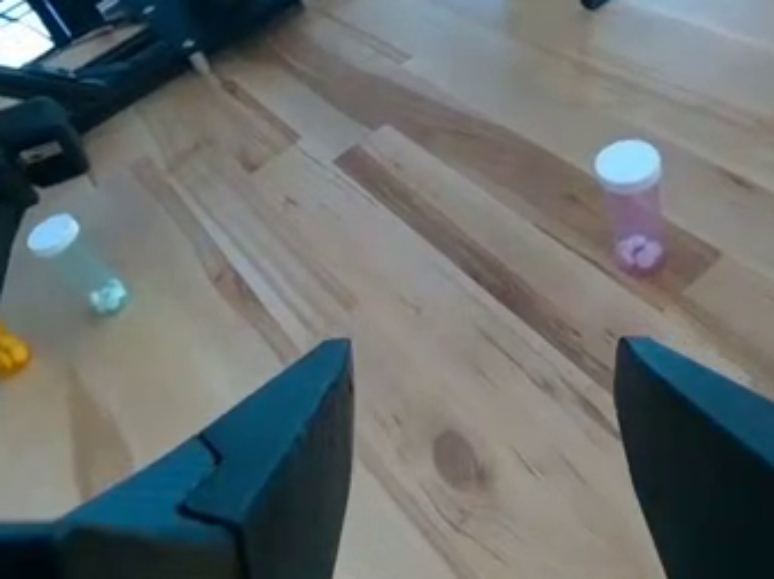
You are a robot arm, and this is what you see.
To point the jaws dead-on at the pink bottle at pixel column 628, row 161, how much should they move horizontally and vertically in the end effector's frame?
right 0.073 m; down 0.023 m
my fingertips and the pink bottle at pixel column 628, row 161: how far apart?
0.222 m
